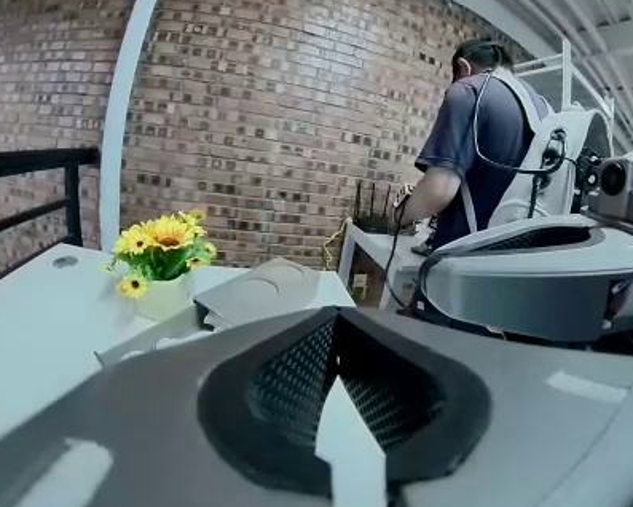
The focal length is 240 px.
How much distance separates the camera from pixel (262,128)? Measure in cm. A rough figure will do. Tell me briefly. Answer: Roughly 108 cm from the viewpoint.
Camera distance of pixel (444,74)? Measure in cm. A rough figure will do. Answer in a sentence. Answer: That's 112 cm.
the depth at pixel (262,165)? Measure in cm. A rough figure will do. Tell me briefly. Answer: 115 cm.
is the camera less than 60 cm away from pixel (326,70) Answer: no
